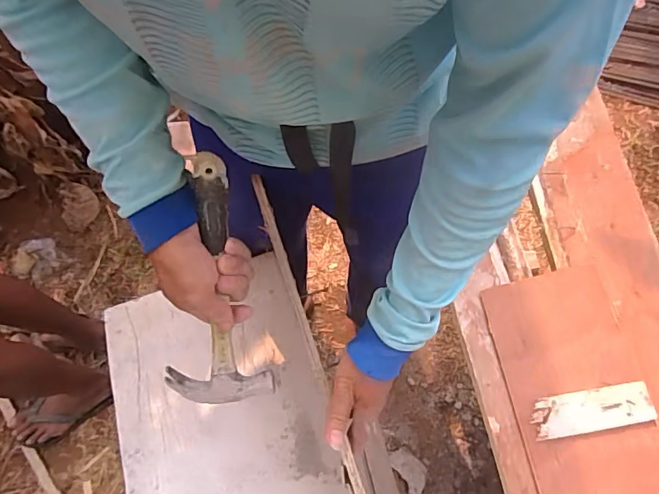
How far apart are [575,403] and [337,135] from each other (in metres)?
0.586

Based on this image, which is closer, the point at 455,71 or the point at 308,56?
the point at 308,56

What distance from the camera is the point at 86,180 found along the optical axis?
1457mm

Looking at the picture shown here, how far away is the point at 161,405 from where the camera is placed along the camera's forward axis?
752 millimetres

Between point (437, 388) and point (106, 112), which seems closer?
point (106, 112)

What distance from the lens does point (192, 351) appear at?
31.28 inches

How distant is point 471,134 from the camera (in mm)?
348

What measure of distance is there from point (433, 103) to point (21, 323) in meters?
1.042

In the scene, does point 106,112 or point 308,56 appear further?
point 106,112

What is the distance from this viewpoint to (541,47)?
10.16 inches

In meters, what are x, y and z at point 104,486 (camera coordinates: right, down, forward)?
(-0.543, 0.580, 1.193)

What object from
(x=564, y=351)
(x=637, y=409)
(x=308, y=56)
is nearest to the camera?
(x=308, y=56)

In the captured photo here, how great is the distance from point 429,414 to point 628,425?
1.837ft

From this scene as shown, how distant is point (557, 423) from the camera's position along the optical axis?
28.15 inches

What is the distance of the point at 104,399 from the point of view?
1.276 m

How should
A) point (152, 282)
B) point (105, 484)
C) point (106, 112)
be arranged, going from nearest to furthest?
point (106, 112)
point (105, 484)
point (152, 282)

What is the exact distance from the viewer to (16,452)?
123.1 centimetres

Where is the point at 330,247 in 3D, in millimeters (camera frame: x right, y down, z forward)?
(5, 1, 1407)

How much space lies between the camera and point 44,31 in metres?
0.376

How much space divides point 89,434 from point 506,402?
1030mm

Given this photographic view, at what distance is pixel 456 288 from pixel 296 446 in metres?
0.406

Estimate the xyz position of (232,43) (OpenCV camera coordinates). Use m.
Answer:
(-0.059, -0.125, 0.296)

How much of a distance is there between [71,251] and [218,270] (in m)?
1.165
